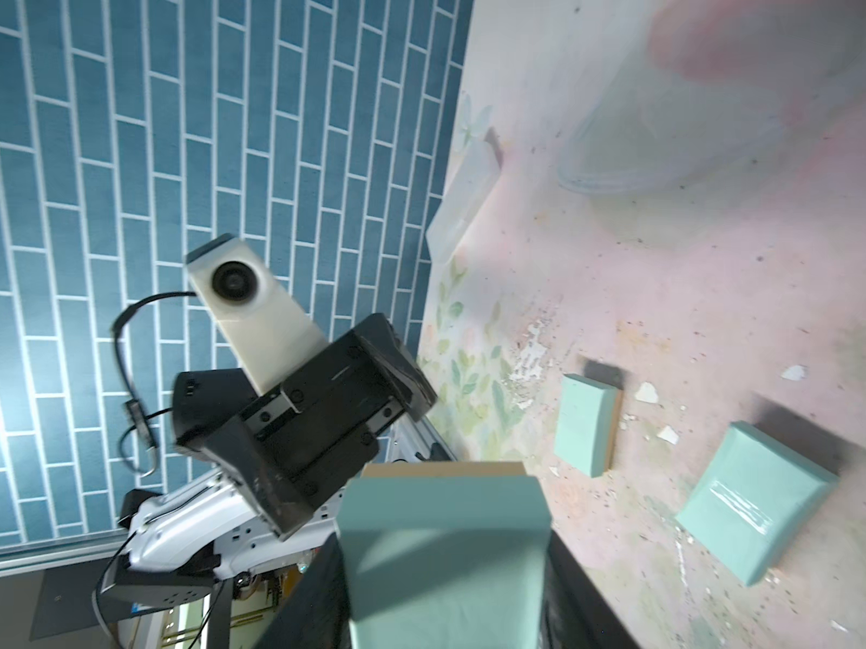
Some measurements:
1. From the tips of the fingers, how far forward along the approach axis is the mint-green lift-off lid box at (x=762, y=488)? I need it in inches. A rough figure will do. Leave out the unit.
4
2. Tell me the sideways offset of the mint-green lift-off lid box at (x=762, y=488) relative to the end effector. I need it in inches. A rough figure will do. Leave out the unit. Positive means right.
8
